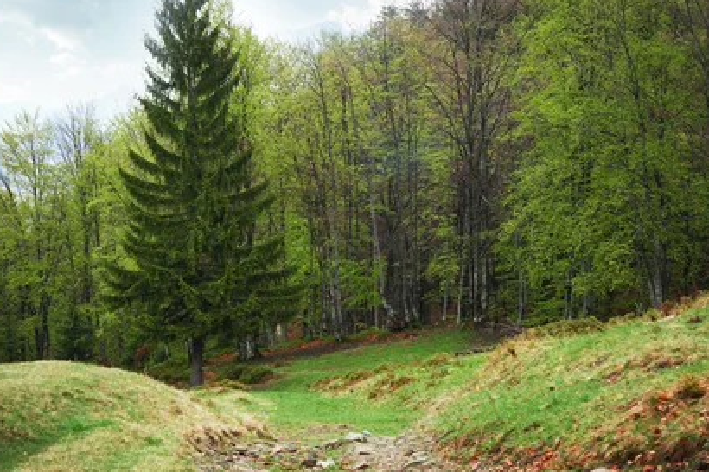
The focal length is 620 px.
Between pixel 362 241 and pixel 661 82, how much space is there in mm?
22843

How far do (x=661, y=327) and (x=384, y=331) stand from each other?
2472 cm

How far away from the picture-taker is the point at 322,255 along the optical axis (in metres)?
43.8

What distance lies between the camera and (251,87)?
37.4 meters

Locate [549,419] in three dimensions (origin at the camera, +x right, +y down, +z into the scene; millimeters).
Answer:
(3702, 3481, 11613)

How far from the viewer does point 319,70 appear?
41676mm

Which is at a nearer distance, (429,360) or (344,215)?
(429,360)

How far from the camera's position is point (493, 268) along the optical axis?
129ft

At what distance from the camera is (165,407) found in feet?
51.1

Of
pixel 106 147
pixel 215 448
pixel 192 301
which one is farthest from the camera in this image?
pixel 106 147

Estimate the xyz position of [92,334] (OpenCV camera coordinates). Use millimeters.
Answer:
(-18834, 7087, 45565)

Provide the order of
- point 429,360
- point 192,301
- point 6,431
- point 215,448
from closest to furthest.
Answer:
point 6,431 < point 215,448 < point 429,360 < point 192,301

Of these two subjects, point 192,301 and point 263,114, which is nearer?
point 192,301

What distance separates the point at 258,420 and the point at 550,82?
23.2 m

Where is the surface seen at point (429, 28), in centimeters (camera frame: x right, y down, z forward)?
(506, -1392, 4107)

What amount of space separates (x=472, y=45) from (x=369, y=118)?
9.95m

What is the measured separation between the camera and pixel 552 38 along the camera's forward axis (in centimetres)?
3061

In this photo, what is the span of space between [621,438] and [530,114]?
24.3m

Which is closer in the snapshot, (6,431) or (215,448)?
(6,431)

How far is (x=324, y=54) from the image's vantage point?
43.0m

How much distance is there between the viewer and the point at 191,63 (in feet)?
102

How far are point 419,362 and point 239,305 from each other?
959 centimetres

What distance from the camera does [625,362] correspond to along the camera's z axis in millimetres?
12791
